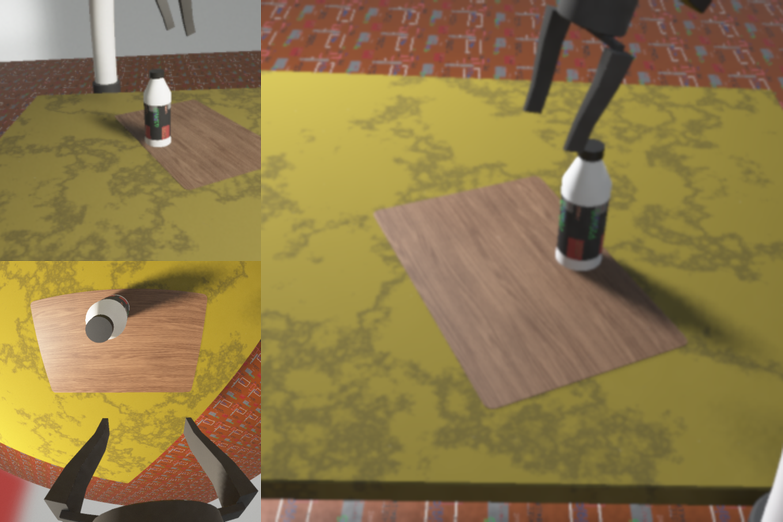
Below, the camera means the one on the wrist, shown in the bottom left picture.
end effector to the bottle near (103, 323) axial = 31 mm
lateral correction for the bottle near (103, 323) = left
